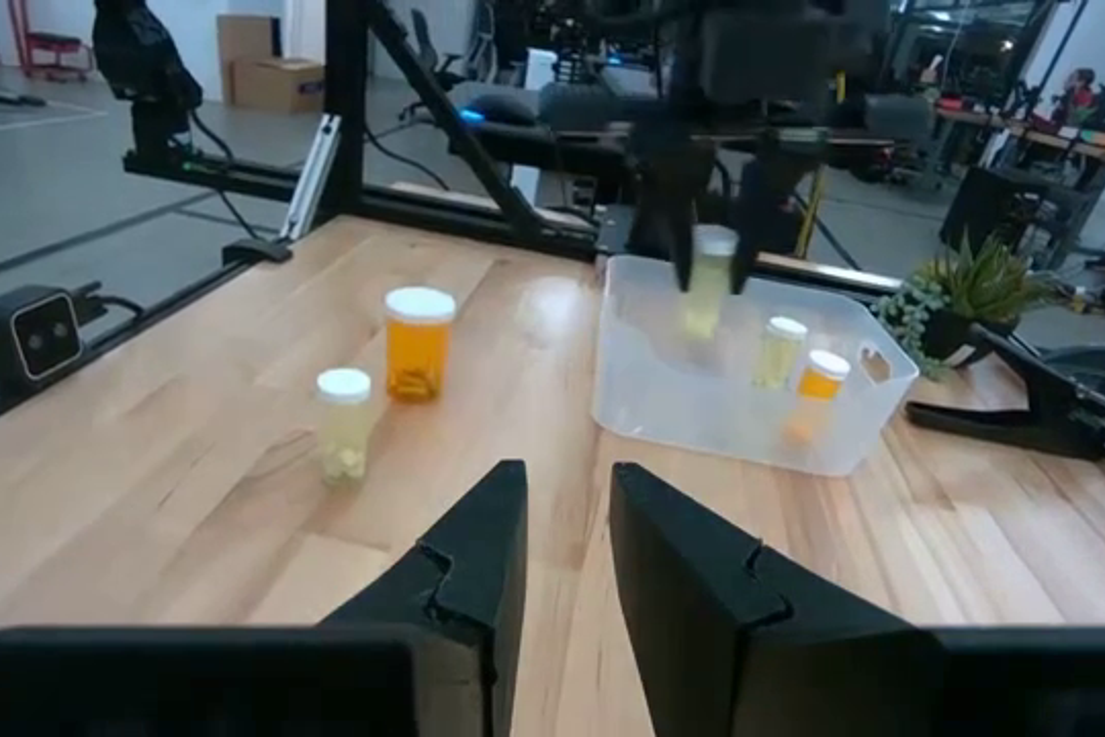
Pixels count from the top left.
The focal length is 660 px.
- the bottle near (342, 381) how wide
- 2.6cm
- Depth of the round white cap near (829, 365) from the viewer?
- 42.7cm
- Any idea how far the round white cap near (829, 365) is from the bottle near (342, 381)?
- 30.5cm
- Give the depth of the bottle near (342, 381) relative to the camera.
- 33.2cm
